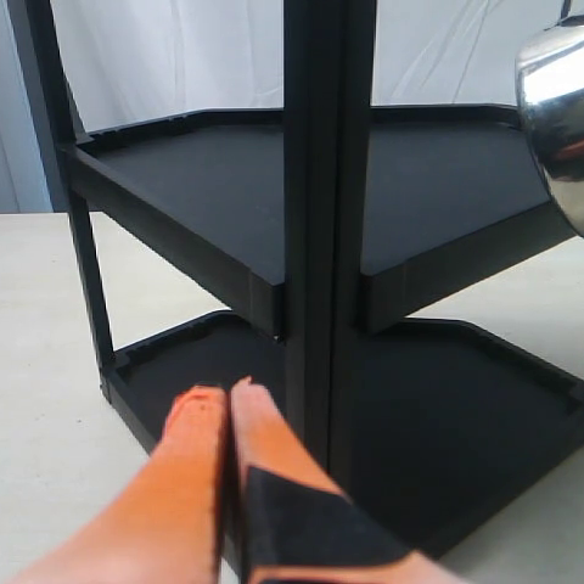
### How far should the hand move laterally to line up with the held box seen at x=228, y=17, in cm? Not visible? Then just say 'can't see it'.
can't see it

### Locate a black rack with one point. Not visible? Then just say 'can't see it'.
x=323, y=243

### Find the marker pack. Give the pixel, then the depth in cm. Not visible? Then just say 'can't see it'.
can't see it

